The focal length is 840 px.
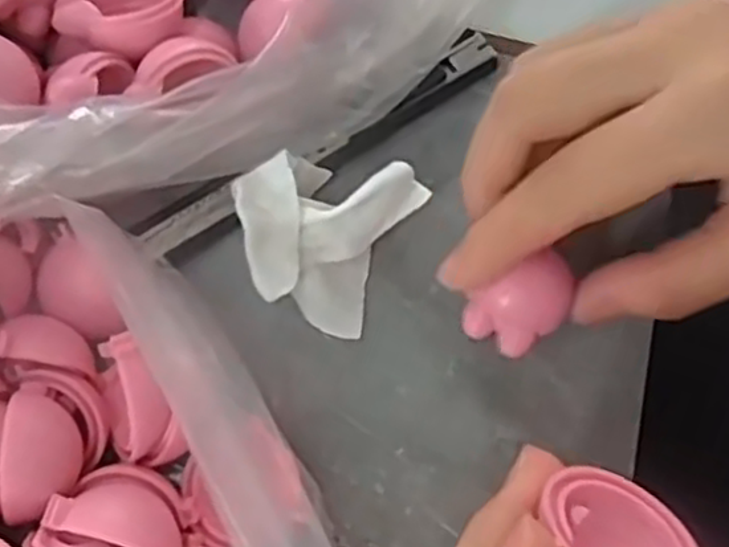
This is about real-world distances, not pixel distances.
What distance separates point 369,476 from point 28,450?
3.38 inches

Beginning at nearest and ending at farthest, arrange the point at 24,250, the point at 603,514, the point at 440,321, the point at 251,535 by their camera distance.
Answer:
the point at 603,514
the point at 251,535
the point at 24,250
the point at 440,321

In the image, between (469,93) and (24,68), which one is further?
(469,93)

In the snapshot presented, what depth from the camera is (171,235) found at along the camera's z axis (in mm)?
233

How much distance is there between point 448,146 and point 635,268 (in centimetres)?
6.6

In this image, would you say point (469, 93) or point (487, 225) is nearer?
point (487, 225)

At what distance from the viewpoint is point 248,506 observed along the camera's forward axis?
19.3 cm

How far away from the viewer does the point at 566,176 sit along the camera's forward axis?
20.4 centimetres

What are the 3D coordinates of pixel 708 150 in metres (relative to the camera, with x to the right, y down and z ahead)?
(0.077, -0.028, 0.191)

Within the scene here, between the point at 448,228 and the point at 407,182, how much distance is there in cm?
2.2

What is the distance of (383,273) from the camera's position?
9.48 inches

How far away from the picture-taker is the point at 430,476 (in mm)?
226

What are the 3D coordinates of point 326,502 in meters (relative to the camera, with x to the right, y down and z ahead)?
(-0.010, 0.059, 0.222)

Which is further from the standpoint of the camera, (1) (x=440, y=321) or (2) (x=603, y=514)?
(1) (x=440, y=321)

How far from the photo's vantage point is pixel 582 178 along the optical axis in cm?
20.3

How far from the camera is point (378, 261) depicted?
0.792 ft

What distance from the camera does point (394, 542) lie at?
0.221m

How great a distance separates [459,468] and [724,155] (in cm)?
10.2

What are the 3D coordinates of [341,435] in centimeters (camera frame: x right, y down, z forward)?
(-0.6, 4.3, 22.8)

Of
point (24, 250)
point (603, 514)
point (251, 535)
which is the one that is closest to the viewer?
point (603, 514)

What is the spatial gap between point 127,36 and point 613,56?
0.124m

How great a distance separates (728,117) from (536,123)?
44mm

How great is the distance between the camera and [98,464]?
0.205 metres
